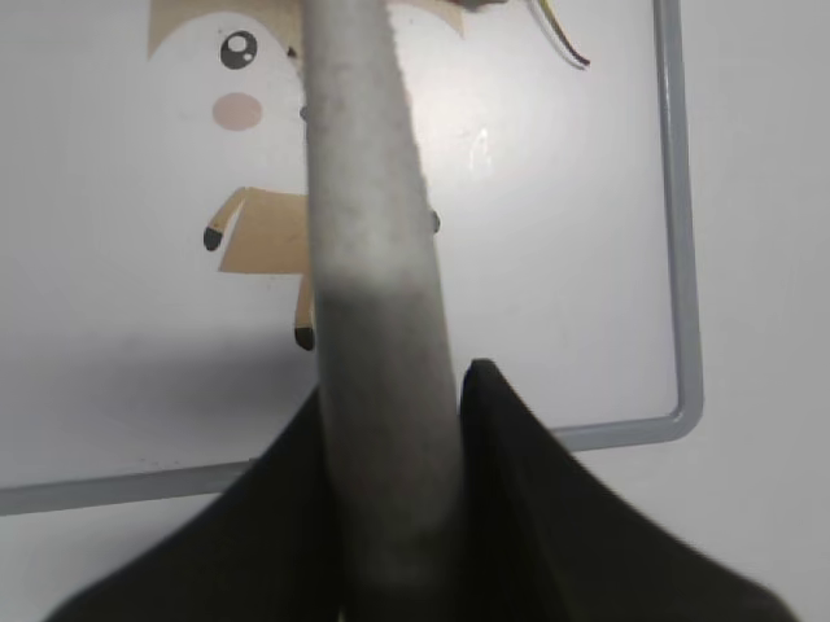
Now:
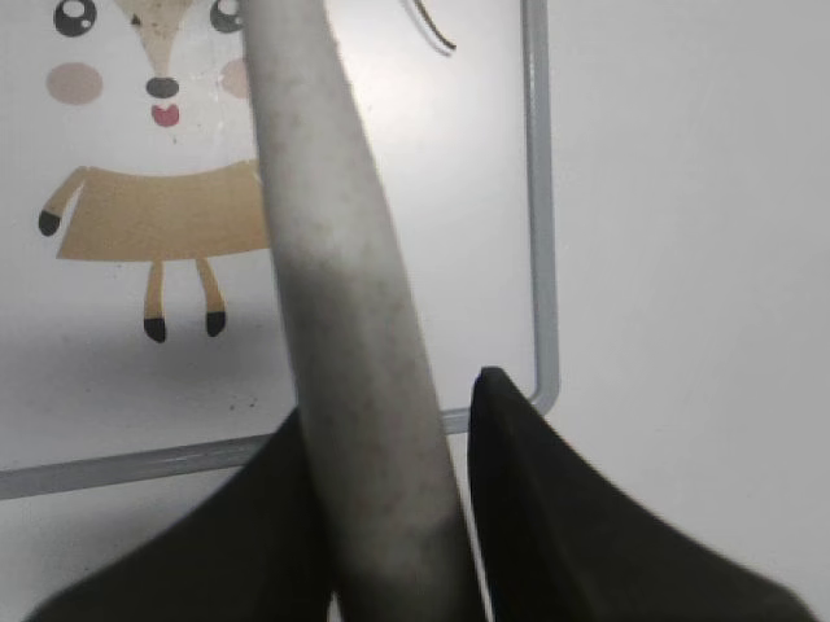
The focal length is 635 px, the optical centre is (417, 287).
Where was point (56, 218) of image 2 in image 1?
[218, 234]
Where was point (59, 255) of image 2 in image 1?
[220, 269]
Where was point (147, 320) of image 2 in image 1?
[297, 329]
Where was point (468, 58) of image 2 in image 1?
[602, 71]
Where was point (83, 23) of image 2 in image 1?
[245, 57]
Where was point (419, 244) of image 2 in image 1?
[552, 255]
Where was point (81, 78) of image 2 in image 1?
[242, 106]
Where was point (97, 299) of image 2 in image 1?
[253, 310]
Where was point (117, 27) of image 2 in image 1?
[275, 59]
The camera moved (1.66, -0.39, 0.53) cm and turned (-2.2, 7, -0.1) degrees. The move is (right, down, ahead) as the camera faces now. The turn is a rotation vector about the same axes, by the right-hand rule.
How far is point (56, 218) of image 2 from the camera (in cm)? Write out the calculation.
Same point in image 1: (218, 234)
Lens distortion: small
Corrected for the turn = (218, 234) rotated by (2.2, -7, 0.1) degrees = (128, 206)
Disparity in x = 128 − 56 = 72 px
Pixels from centre = 128 − 417 = -289 px
Depth = (focal length × move right − pixels from centre × move ahead) / disparity = (635 × 1.66 − (-289) × 0.53) / 72 = (1054.1 − (-153.17)) / 72 = 1207.27 / 72 = 16.8 cm
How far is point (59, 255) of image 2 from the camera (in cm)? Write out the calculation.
Same point in image 1: (220, 269)
Lens distortion: small
Corrected for the turn = (220, 269) rotated by (2.2, -7, 0.1) degrees = (131, 243)
Disparity in x = 131 − 59 = 72 px
Pixels from centre = 131 − 417 = -286 px
Depth = (focal length × move right − pixels from centre × move ahead) / disparity = (635 × 1.66 − (-286) × 0.53) / 72 = (1054.1 − (-151.58)) / 72 = 1205.68 / 72 = 16.7 cm
